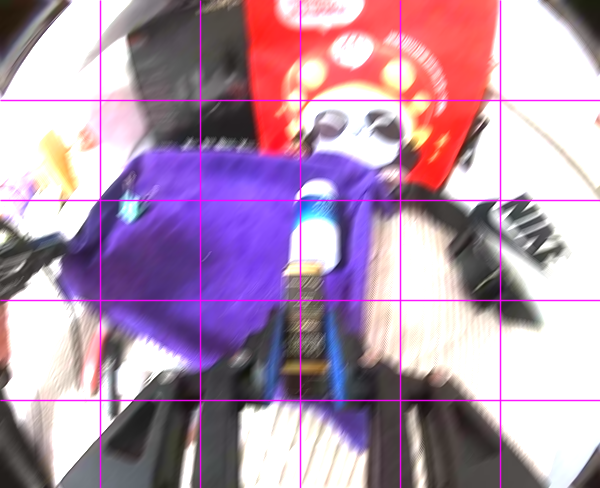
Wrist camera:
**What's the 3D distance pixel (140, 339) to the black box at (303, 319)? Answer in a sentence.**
The real-world distance between pixel (140, 339) and the black box at (303, 319) is approximately 15.9 centimetres.

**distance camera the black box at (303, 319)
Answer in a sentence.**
In camera coordinates, the black box at (303, 319) has a depth of 11.2 centimetres.

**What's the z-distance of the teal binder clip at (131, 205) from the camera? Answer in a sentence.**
From the lens, the teal binder clip at (131, 205) is about 22.0 centimetres away.

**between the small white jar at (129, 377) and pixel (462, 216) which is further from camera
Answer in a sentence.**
Between the small white jar at (129, 377) and pixel (462, 216), the object deeper in the scene is pixel (462, 216).

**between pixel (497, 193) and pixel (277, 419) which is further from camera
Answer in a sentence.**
For pixel (497, 193) versus pixel (277, 419), the deeper object is pixel (497, 193).

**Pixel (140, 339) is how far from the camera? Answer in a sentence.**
In camera coordinates, pixel (140, 339) has a depth of 15.7 centimetres.

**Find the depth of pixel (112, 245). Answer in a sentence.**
From the lens, pixel (112, 245) is about 20.7 centimetres away.

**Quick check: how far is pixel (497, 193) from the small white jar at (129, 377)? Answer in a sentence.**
Pixel (497, 193) and the small white jar at (129, 377) are 36.9 centimetres apart.

